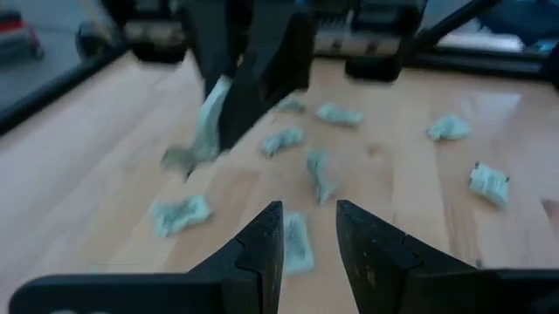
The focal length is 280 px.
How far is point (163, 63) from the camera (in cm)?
20.6
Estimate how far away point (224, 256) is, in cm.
6.4
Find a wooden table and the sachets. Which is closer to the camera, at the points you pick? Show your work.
Wooden table: at (79, 175), depth ≈ 31.5 cm
Sachets: at (179, 214), depth ≈ 27.4 cm
Compare the depths: 27.4 < 31.5
Closer: sachets
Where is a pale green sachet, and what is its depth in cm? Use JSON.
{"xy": [211, 118], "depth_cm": 12.8}
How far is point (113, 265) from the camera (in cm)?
23.8
